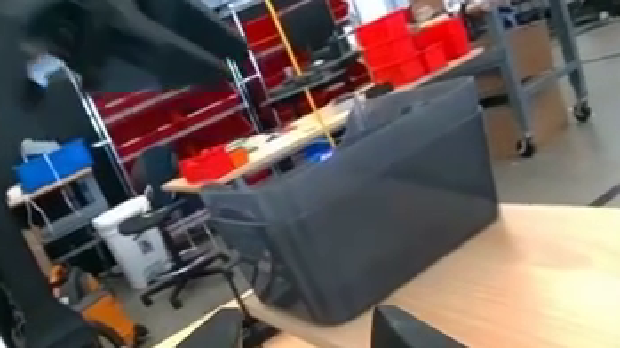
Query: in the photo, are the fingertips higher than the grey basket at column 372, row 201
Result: no
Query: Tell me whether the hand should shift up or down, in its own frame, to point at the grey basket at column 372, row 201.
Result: down
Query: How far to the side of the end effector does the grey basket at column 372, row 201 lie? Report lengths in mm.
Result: 68 mm right
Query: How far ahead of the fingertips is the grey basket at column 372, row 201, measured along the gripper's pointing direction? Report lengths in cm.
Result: 25.8 cm
